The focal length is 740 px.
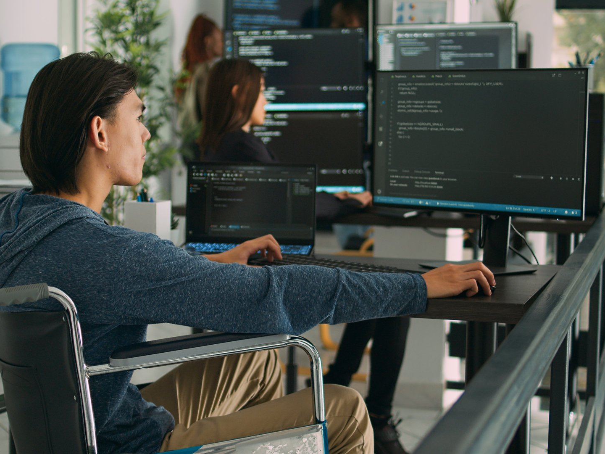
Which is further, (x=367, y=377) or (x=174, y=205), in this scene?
(x=367, y=377)

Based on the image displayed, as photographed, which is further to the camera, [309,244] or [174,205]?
[174,205]

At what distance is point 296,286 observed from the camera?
3.83 feet

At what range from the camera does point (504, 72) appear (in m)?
1.67

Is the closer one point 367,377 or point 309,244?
point 309,244

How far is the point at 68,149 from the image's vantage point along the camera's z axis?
48.6 inches

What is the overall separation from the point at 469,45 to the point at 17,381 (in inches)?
90.6

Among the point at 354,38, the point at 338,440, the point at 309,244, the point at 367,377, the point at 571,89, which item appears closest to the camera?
the point at 338,440

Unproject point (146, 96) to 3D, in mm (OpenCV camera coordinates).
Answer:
(-854, -714, 4003)

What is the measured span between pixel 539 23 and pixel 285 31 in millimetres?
2717

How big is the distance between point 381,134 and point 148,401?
0.87 meters

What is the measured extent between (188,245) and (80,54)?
32.4 inches

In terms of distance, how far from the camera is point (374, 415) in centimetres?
238

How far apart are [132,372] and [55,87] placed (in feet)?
1.62

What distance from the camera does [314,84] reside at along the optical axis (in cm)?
286

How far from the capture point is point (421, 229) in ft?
10.2

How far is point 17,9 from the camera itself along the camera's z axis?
3357mm

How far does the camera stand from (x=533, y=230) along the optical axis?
8.52 ft

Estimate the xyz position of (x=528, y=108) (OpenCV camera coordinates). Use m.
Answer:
(0.50, -0.26, 1.64)

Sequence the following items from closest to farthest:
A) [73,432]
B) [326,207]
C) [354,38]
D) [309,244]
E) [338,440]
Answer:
[73,432] < [338,440] < [309,244] < [326,207] < [354,38]

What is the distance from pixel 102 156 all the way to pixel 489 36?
2.00 meters

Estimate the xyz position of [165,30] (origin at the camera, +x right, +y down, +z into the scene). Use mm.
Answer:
(-802, -1152, 4295)

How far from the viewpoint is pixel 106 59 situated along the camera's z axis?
4.24 ft
